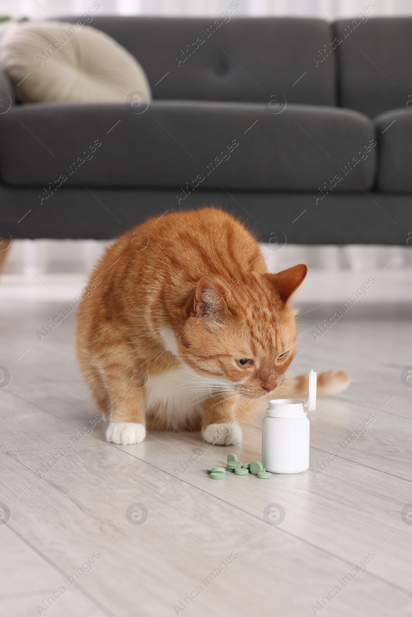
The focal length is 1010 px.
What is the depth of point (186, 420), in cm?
112.8
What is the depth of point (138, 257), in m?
1.07
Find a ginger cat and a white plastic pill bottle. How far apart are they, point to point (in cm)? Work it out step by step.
Ginger cat: pixel (190, 329), depth ≈ 100.0 cm
White plastic pill bottle: pixel (288, 432), depth ≈ 96.9 cm
Offset across the image ≈ 13.6 cm
Depth offset = 100.0 − 96.9 = 3.1 cm
Total distance = √(offset across the image² + depth offset²) = √(13.6² + 3.1²) = 13.9 cm
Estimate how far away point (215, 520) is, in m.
0.86
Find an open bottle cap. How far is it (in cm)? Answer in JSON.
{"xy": [312, 392], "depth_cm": 101.0}
